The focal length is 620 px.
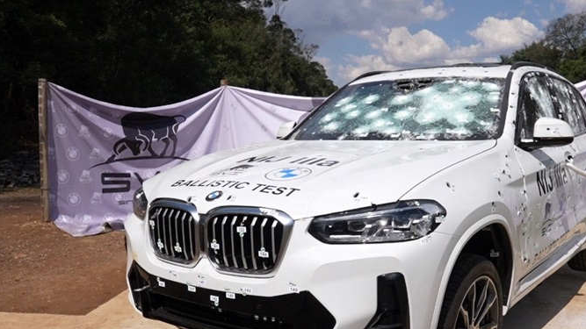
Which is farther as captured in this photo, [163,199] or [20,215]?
[20,215]

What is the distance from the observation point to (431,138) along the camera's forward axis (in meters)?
3.80

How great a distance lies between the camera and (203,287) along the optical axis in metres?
2.96

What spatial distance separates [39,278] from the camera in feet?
20.7

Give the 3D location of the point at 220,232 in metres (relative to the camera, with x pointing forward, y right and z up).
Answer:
(2.93, -0.34, -0.33)

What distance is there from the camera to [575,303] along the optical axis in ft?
16.0

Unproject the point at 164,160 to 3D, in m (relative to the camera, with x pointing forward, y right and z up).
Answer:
(9.29, -1.90, 0.05)

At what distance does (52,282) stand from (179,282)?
3.63 meters

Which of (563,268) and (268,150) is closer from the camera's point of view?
(268,150)

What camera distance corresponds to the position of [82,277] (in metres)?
6.32

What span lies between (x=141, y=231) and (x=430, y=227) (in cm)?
160

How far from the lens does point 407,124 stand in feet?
13.3

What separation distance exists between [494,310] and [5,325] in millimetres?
3571

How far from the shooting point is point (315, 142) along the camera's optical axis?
4104mm

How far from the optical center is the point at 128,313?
16.1 feet

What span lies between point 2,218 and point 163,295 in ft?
24.9

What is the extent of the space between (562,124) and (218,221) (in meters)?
2.23

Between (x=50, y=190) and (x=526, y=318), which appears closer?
(x=526, y=318)

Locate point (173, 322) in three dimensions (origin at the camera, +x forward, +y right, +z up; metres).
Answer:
(3.16, -0.61, -0.81)

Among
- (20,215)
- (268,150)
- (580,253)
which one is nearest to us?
(268,150)

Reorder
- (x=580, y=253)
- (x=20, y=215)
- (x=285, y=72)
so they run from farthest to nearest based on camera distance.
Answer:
(x=285, y=72)
(x=20, y=215)
(x=580, y=253)

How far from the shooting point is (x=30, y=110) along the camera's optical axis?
83.0 ft

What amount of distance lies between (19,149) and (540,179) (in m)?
20.6
